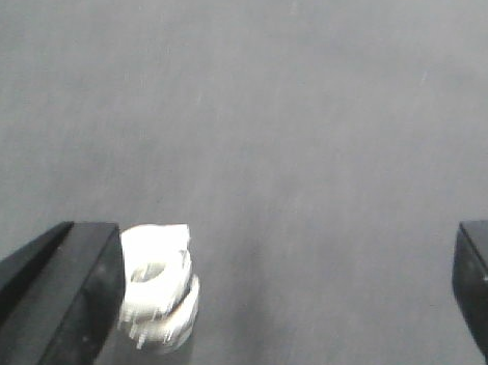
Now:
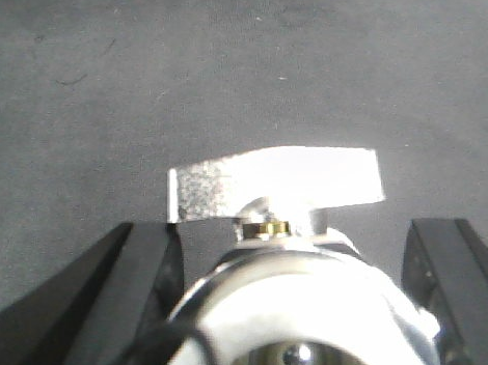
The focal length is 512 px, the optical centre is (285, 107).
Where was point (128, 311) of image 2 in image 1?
on the gripper
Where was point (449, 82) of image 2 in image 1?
[470, 25]
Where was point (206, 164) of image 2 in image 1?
moved
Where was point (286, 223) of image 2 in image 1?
out of view
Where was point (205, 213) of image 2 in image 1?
moved
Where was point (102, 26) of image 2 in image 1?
out of view
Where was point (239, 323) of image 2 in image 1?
out of view
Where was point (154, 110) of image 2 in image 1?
[157, 32]
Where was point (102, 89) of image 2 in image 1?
[104, 9]
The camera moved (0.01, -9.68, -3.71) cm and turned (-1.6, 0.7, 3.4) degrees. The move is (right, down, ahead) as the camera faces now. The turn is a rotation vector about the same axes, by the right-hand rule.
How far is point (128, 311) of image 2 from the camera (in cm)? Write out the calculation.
In image 1: it moves with the camera, so can't triangulate
Depth by eye ≈ 8.4 cm
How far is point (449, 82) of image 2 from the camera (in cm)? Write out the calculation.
In image 1: (470, 25)
Lens distortion: small
Corrected for the turn = (470, 25) rotated by (1.6, -0.7, -3.4) degrees = (458, 0)
Shift in y = 0 - 82 = -82 px
Pixels from centre = 0 - 107 = -107 px
Depth = (focal length · move down - pixels from centre · move ahead) / shift = (512 · (-9.68) - (-107) · (-3.71)) / (-82) = (-4956.16 - 396.97) / (-82) = -5353.13 / (-82) = 65.3 cm
